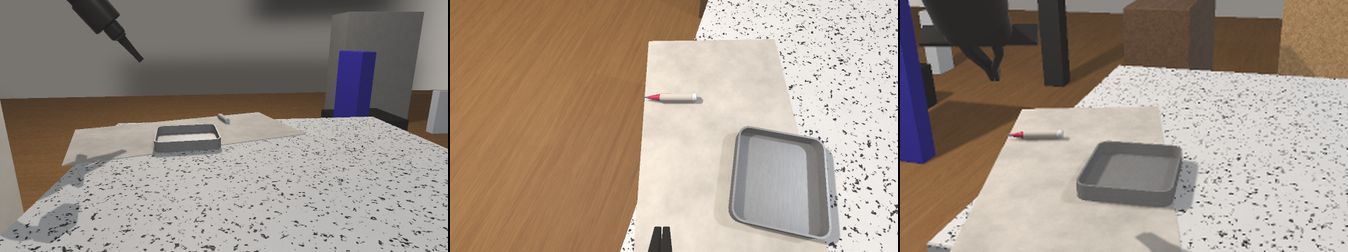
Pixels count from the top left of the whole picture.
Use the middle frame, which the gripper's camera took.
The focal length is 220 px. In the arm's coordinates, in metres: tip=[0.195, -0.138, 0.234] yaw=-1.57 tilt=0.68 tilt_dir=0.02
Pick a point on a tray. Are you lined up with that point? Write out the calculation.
Tray: pixel (780, 183)
Spot straight below the gripper: (671, 232)
Offset right in the image ≈ 0.160 m
Offset up in the image ≈ 0.065 m
Image right, in the arm's axes = (cos(yaw), sin(yaw)) = (cos(-1.57), sin(-1.57)) = (0.001, -1.000)
Image up, in the arm's axes = (-sin(yaw), cos(yaw)) = (1.000, 0.001)
Move = offset right × image right + offset up × image up = 0.160 × (0.001, -1.000) + 0.065 × (1.000, 0.001) = (0.065, -0.160) m
Target = tip + move = (0.195, -0.138) + (0.065, -0.160) = (0.260, -0.298) m
Distance to move = √(0.065² + (-0.160)²) = 0.173 m
Lined up (within 0.02 m)? 0.173 ≥ 0.02, so no
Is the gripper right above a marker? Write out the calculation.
Marker: pixel (674, 97)
Spot straight below the gripper: (671, 232)
Offset right in the image ≈ 0.005 m
Offset up in the image ≈ 0.207 m
Image right, in the arm's axes = (cos(yaw), sin(yaw)) = (cos(-1.57), sin(-1.57)) = (0.001, -1.000)
Image up, in the arm's axes = (-sin(yaw), cos(yaw)) = (1.000, 0.001)
Move = offset right × image right + offset up × image up = 0.005 × (0.001, -1.000) + 0.207 × (1.000, 0.001) = (0.207, -0.005) m
Target = tip + move = (0.195, -0.138) + (0.207, -0.005) = (0.402, -0.143) m
Distance to move = √(0.207² + (-0.005)²) = 0.207 m
Lined up (within 0.02 m)? 0.207 ≥ 0.02, so no
